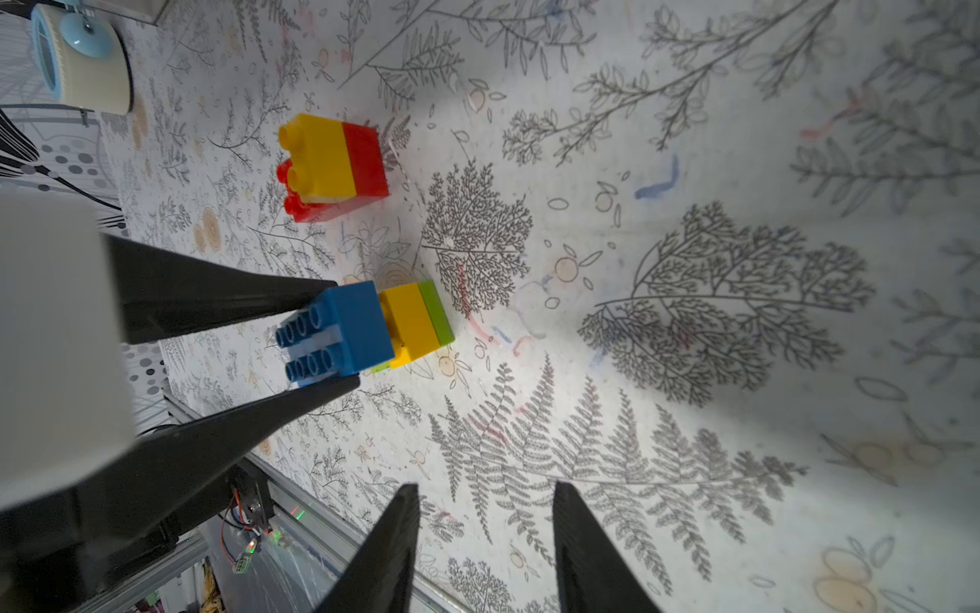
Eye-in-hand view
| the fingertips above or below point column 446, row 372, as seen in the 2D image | below |
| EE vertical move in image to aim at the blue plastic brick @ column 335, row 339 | up |
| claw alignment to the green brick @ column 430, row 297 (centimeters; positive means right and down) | -2.8, -1.7 |
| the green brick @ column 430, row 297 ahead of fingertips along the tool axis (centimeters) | 8.8 |
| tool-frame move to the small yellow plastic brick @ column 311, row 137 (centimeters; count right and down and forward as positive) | -7.5, -8.3, 9.7 |
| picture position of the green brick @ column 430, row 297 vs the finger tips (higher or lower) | higher |
